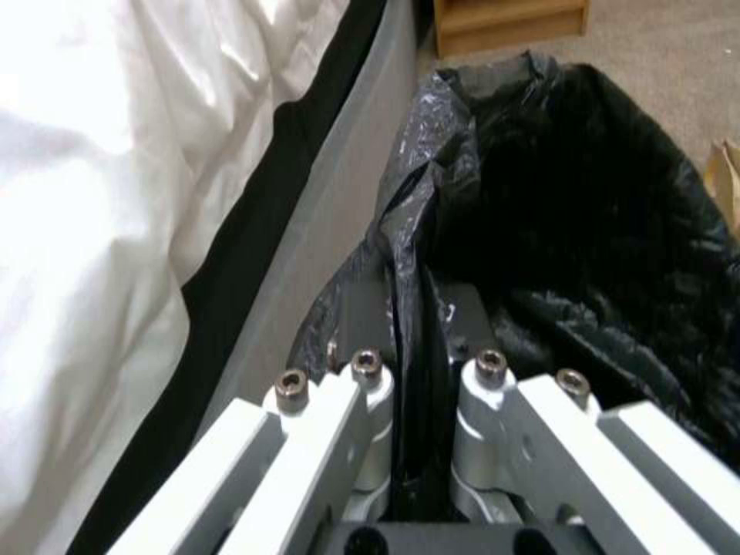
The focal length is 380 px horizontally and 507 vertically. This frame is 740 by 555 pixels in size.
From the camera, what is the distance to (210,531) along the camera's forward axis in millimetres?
65

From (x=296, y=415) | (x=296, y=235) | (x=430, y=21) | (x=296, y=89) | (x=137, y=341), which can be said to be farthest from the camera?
(x=430, y=21)

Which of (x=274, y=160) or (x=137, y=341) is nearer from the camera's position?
(x=137, y=341)

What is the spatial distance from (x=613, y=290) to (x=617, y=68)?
922 millimetres

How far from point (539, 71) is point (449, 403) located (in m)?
0.111

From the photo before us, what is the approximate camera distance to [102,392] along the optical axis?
22.8 centimetres

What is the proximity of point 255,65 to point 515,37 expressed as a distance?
942 millimetres

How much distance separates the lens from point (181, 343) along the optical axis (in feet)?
0.945

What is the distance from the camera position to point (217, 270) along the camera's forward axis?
40.6 centimetres

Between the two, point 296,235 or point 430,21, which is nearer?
point 296,235

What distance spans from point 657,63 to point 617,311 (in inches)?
37.03

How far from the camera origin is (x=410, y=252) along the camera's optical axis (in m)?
0.114

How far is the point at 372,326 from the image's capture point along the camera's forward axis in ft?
0.336

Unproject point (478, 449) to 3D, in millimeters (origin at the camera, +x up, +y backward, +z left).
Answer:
(-31, -90, -26)

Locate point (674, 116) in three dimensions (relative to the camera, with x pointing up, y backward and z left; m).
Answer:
(0.246, -0.753, -0.614)

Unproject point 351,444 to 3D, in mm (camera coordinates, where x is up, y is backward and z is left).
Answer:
(-26, -79, 4)

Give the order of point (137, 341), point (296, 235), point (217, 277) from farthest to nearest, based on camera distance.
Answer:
point (296, 235)
point (217, 277)
point (137, 341)

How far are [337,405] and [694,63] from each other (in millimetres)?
1107

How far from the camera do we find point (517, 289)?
0.641ft

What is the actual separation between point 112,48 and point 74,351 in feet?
0.455

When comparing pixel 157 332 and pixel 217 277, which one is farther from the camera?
pixel 217 277

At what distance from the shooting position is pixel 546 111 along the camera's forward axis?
0.511 ft

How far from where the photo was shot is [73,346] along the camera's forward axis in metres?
0.203
